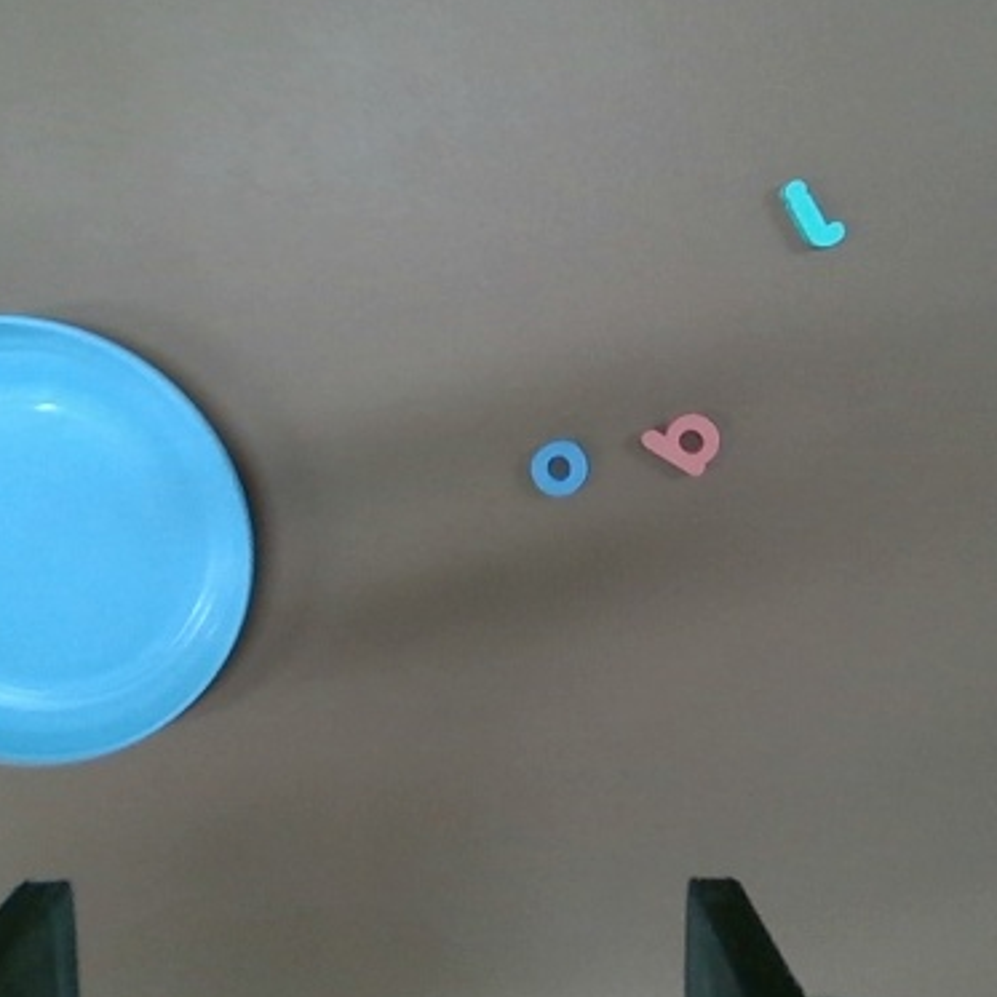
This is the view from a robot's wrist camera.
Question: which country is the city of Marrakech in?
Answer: Marrakech is in Morocco.

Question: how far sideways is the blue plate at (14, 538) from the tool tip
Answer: 18.2 centimetres left

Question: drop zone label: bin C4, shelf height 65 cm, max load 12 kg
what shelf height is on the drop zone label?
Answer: The label gives a shelf height of 65 cm.

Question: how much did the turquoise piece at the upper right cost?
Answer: Can't tell the price of the turquoise piece from a photo.

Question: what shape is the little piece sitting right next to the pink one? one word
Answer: Ring

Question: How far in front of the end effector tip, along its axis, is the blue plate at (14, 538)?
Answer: 29.3 centimetres

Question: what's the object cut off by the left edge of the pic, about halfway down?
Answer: It's a light blue plate.

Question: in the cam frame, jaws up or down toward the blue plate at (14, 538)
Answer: up

